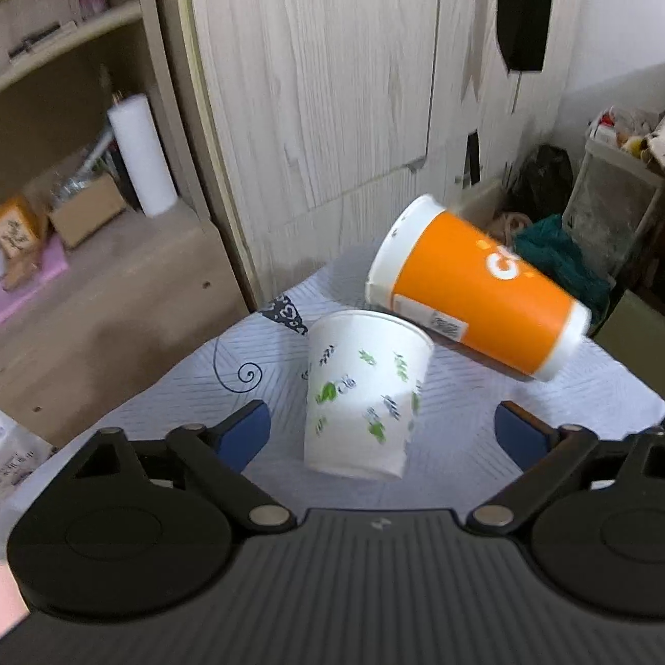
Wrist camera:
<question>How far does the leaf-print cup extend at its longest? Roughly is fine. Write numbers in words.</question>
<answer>Three inches.</answer>
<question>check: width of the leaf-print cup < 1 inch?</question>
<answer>Nope.</answer>
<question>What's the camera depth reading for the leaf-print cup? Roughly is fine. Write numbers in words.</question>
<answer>Seven inches.</answer>
